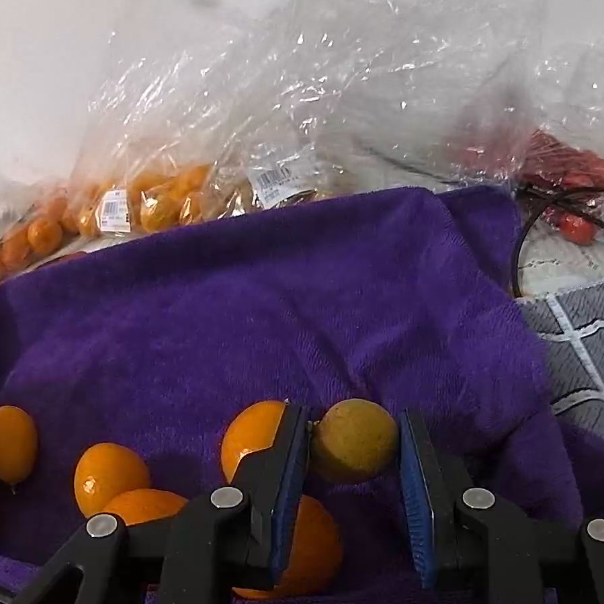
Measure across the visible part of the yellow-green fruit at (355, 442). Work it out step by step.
True size ≈ 2.5 cm
Opposite edges: (355, 398), (355, 483)
Size in the image = 483 − 398 = 85 px
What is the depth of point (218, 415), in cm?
17.0
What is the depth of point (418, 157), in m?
0.249
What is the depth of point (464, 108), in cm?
21.3
